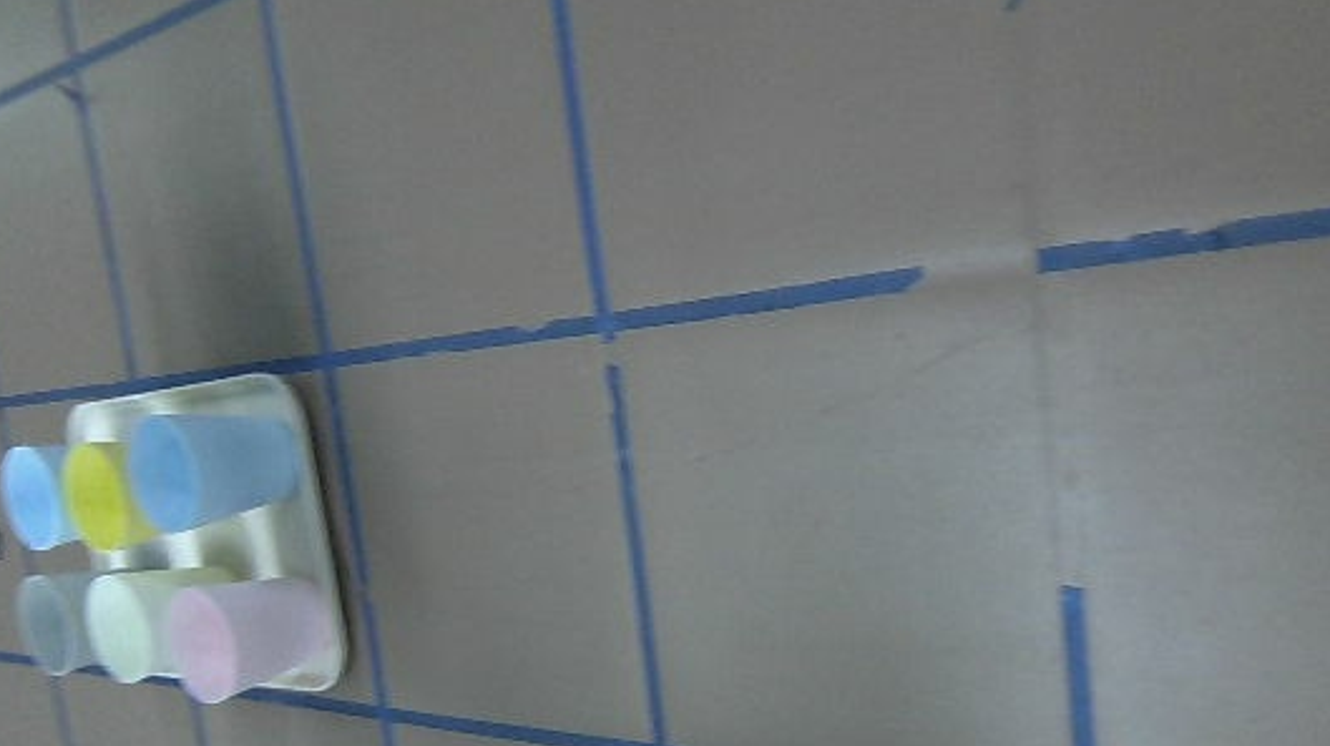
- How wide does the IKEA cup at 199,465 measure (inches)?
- 2.6 in.
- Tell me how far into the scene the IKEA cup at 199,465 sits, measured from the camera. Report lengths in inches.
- 28.2 in.
